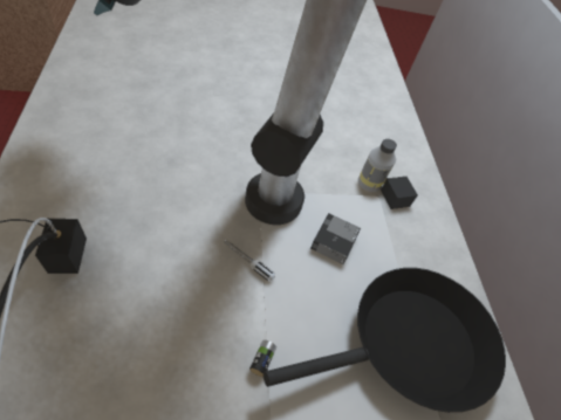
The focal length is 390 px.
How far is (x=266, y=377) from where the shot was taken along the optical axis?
1.778ft

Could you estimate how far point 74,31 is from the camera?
43.13 inches

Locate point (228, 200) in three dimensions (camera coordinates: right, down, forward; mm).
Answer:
(-108, -19, 811)

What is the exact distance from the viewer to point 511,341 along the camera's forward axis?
43.52 inches

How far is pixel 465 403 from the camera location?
23.79 inches

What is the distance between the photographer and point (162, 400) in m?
0.56

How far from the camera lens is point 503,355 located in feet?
2.13

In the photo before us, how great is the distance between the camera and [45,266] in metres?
0.63

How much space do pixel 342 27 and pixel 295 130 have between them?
170 mm

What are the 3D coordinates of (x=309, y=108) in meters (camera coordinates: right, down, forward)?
(0.041, -0.148, 0.589)

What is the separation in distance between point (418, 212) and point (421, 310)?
0.769 ft

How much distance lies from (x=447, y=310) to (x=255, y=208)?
0.40 meters

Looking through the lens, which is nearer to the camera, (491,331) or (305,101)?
(305,101)

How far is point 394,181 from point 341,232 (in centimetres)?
18.4

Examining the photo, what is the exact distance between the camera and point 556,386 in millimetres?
957
